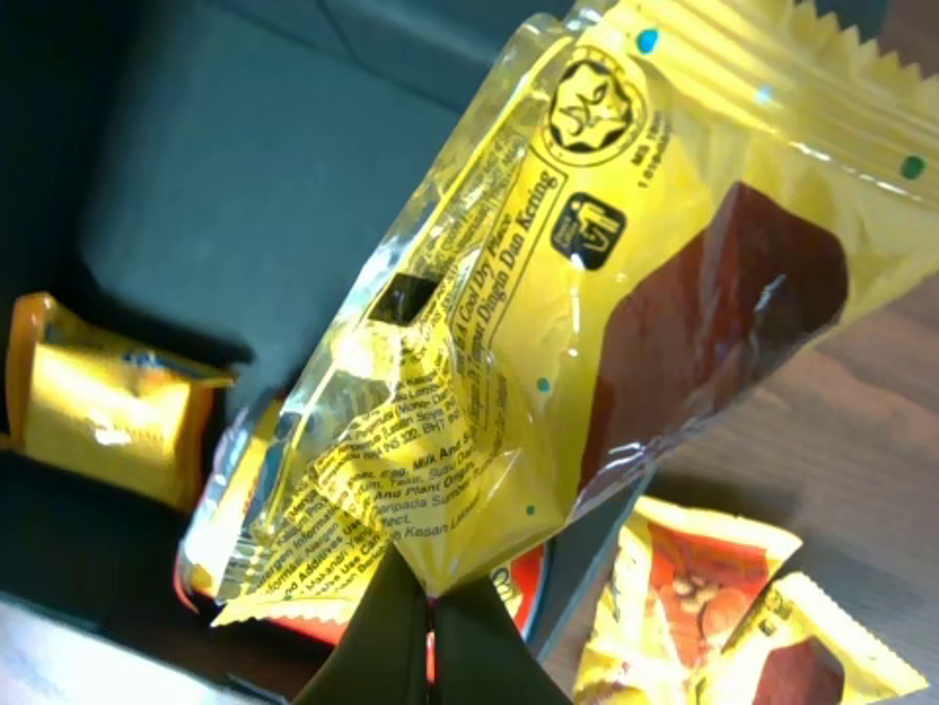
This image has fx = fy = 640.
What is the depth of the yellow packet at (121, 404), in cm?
21.9
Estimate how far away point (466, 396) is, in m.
0.081
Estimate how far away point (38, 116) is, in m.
0.183
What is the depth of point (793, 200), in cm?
7.3
